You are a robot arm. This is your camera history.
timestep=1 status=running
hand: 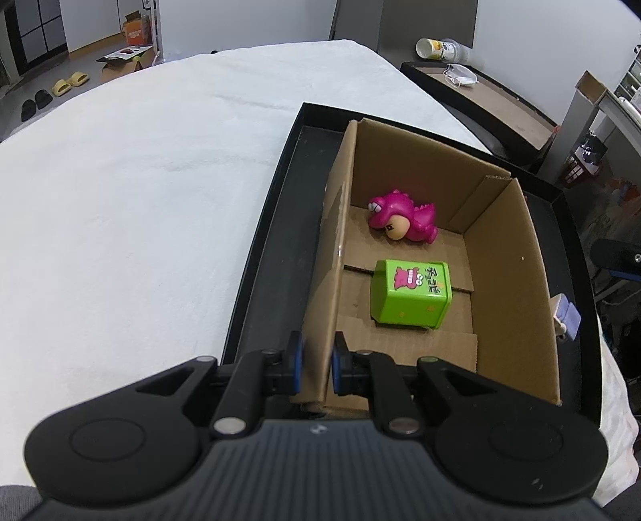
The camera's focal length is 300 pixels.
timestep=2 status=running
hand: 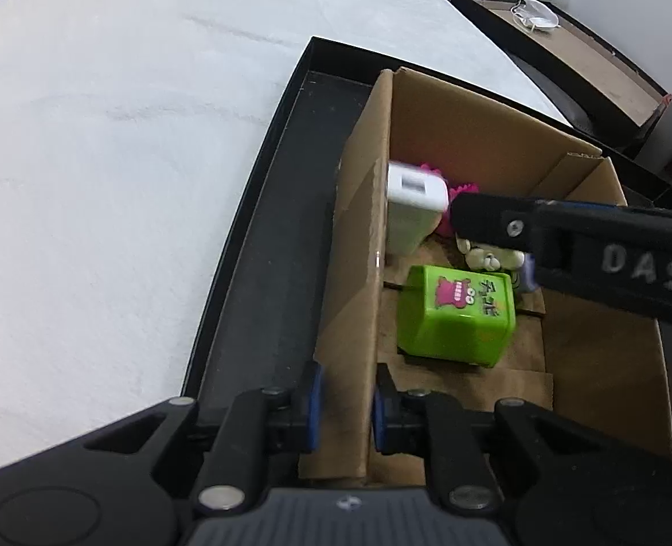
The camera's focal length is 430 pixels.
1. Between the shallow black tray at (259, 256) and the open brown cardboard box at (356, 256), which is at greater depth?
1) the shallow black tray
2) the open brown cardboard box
1) the shallow black tray
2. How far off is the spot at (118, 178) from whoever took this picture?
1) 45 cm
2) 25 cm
2) 25 cm
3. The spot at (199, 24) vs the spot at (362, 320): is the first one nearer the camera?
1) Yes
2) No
2) No
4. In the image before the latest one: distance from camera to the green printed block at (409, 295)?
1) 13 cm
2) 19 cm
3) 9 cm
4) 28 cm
2) 19 cm
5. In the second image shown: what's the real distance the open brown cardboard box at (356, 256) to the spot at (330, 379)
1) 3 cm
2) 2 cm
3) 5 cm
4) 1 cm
3) 5 cm
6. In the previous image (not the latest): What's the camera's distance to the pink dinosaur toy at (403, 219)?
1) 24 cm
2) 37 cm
1) 24 cm
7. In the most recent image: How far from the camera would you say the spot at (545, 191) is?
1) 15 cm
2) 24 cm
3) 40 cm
2) 24 cm
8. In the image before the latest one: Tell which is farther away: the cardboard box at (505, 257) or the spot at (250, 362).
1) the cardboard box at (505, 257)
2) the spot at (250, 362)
1) the cardboard box at (505, 257)
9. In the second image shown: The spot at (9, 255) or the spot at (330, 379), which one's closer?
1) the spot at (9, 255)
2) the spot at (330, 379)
2) the spot at (330, 379)
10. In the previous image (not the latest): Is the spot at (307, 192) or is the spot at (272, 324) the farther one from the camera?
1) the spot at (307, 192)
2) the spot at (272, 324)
1) the spot at (307, 192)
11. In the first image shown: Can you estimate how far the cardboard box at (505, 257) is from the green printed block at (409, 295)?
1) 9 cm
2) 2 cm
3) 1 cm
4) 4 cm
1) 9 cm
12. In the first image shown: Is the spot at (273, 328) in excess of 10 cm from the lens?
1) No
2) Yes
2) Yes
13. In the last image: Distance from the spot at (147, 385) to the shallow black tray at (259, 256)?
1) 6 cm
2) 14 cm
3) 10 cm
3) 10 cm
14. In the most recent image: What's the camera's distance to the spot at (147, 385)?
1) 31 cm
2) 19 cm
2) 19 cm
